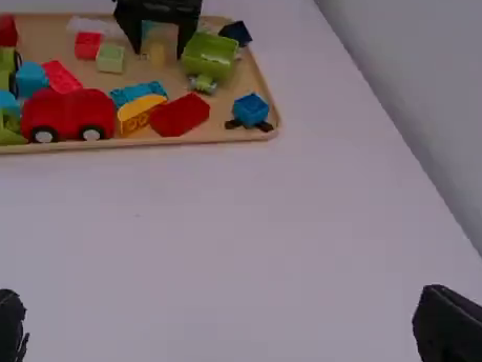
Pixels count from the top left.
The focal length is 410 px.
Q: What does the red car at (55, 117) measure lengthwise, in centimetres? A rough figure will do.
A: close to 9 cm
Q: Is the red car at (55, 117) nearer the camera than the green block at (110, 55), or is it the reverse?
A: The red car is the nearer one.
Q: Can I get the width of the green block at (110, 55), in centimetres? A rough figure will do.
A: That'd be about 3 cm.
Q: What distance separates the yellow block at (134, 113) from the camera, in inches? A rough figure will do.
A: Around 18 in.
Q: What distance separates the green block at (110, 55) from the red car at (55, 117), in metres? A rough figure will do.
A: Best guess: 0.14 m.
